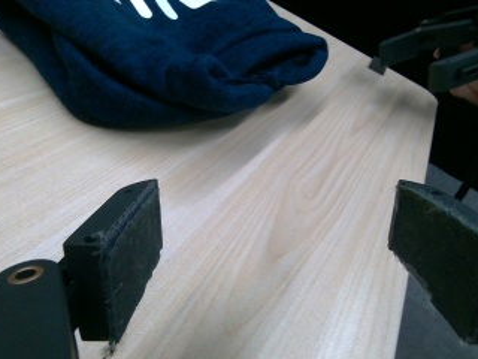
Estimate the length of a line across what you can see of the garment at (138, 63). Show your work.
Actual span ≈ 19.4 cm
Endpoints: (35, 63), (323, 63)
Span in pixels = 323 − 35 = 288 px
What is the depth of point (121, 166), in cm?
16.7
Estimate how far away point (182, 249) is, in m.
0.148
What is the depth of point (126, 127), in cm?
18.7
